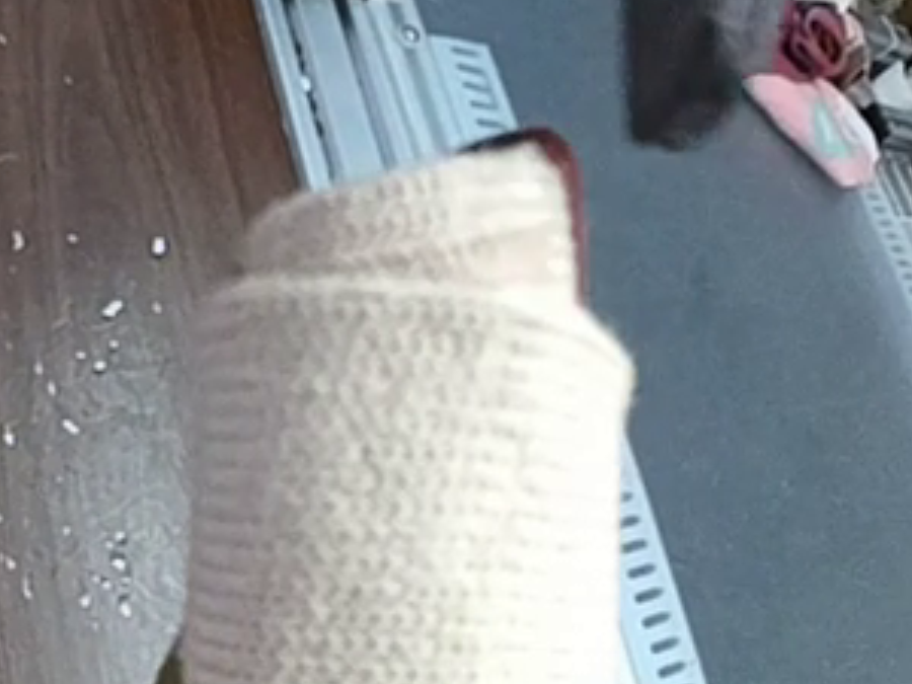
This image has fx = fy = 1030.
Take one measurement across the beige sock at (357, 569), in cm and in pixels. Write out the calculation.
True size ≈ 3.2 cm
Edge pixels: (192, 564), (614, 579)
Apparent size = √((614 - 192)² + (579 - 564)²) = 422 px
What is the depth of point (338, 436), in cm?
6.9
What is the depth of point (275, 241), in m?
0.08
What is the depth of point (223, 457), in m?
0.07
